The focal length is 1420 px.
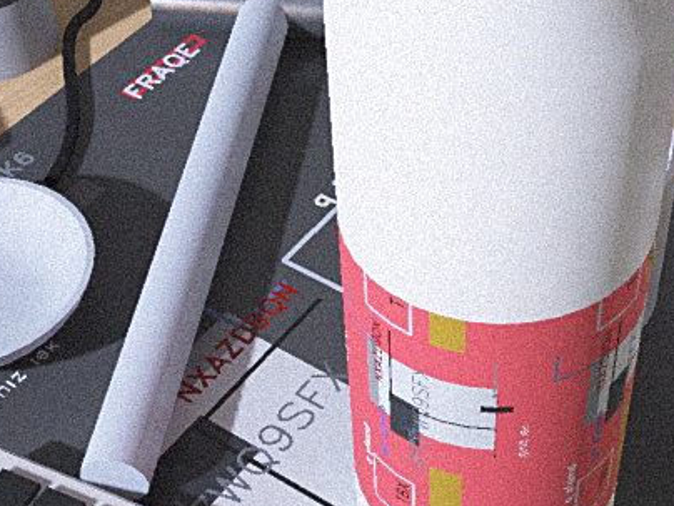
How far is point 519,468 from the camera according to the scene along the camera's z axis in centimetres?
40.3

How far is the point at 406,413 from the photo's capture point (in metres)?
0.399

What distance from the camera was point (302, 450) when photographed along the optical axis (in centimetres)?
52.5

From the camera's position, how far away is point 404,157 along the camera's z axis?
0.329 metres

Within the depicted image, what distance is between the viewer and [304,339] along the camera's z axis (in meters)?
0.562

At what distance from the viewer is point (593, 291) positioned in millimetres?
357

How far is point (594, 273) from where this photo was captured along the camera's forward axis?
352 millimetres

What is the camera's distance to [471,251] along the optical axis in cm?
34.1

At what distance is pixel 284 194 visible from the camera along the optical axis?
621mm
